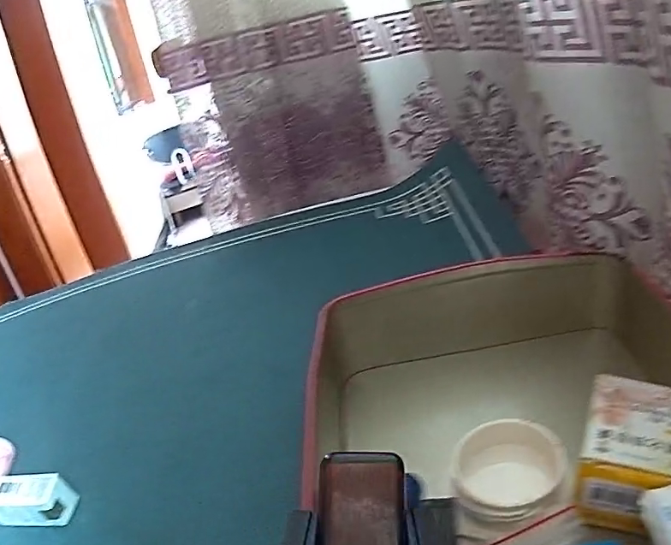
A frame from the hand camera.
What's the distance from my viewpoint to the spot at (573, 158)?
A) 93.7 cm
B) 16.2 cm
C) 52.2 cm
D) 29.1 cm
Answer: D)
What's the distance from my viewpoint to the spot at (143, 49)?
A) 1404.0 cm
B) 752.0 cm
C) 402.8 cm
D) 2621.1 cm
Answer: C)
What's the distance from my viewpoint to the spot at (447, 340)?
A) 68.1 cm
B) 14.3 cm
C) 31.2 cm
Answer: C)
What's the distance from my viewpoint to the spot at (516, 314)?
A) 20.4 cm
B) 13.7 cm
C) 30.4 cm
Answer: C)
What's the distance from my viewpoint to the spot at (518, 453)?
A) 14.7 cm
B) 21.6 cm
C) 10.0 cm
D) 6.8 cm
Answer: B)
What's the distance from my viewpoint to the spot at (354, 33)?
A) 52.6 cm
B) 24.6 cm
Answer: A)
